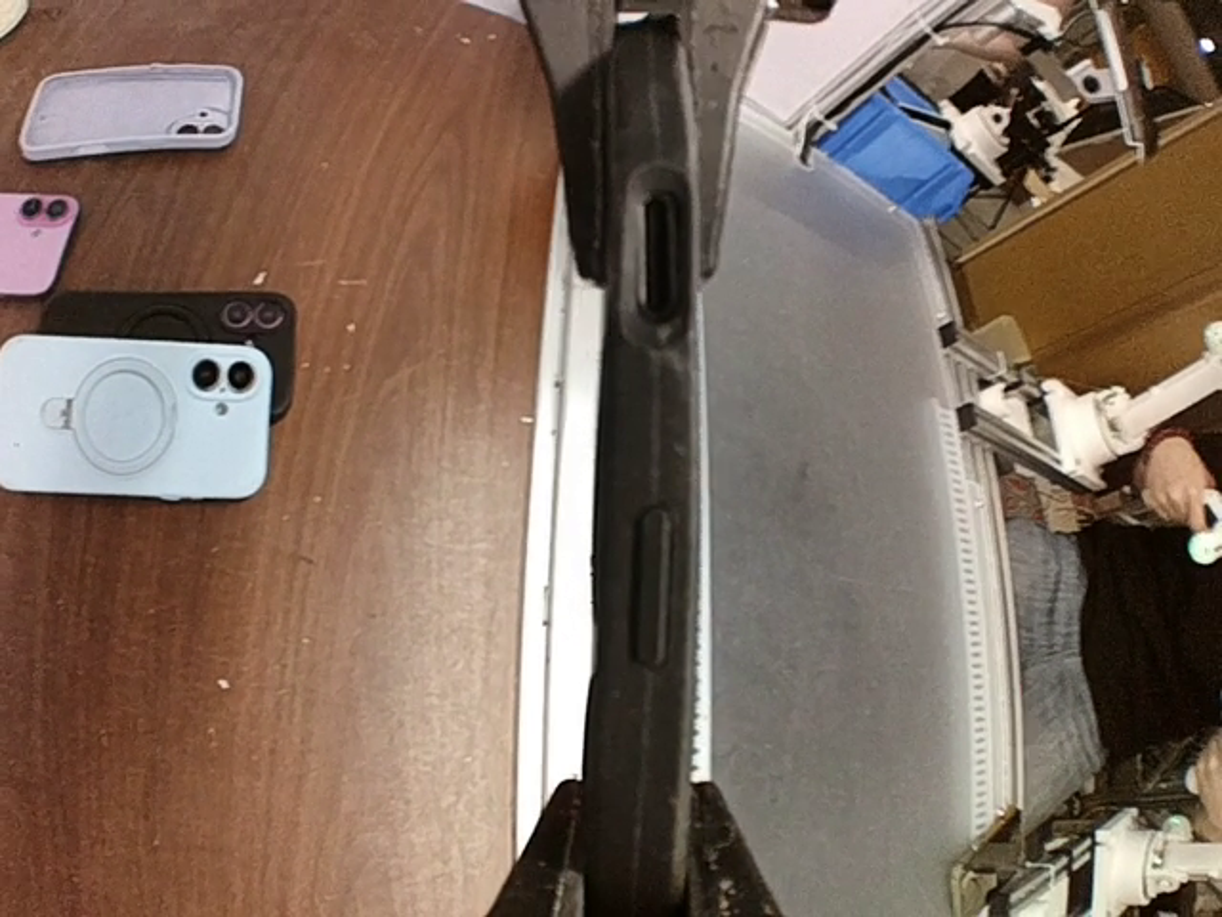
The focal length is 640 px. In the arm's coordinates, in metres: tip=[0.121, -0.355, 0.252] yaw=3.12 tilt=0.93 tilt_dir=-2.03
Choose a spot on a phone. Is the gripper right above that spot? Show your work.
Phone: pixel (104, 415)
Spot straight below the gripper: (393, 740)
Error right in the image ≈ -0.171 m
Error up in the image ≈ 0.128 m
Image right, in the arm's axes = (cos(yaw), sin(yaw)) = (cos(3.12), sin(3.12)) = (-1.000, 0.022)
Image up, in the arm's axes = (-sin(yaw), cos(yaw)) = (-0.022, -1.000)
Move = error right · image right + error up · image up = -0.171 · (-1.000, 0.022) + 0.128 · (-0.022, -1.000) = (0.168, -0.132) m
Goal = tip + move = (0.121, -0.355) + (0.168, -0.132) = (0.289, -0.487) m
Distance to move = √(0.168² + (-0.132)²) = 0.214 m
Lined up (within 0.02 m)? 0.214 ≥ 0.02, so no
